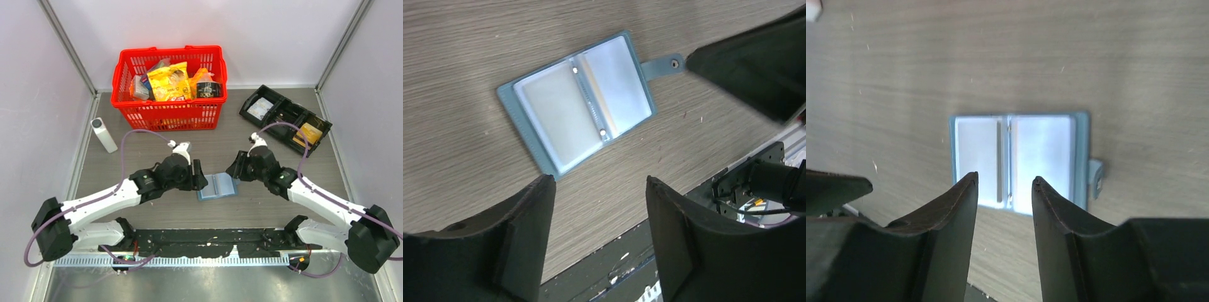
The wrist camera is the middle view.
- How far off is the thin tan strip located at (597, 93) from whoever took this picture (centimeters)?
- 26.0 centimeters
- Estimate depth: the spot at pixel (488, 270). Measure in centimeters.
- 6.4 centimeters
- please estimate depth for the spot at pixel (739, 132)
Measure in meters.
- 0.410 meters
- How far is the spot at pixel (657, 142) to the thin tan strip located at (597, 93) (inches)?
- 4.4 inches
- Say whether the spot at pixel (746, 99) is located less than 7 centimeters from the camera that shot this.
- no
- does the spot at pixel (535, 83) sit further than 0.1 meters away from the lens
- yes
